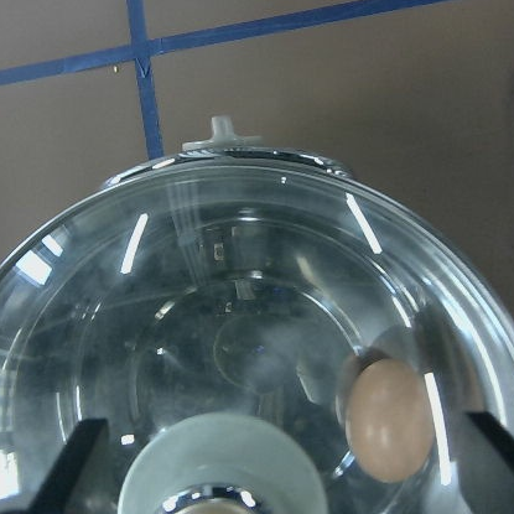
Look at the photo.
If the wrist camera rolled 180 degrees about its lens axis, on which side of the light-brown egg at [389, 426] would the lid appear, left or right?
right
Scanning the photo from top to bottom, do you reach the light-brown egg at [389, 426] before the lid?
no
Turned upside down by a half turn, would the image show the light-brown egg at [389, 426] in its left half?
yes
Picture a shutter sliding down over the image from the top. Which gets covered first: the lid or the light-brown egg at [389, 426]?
the lid
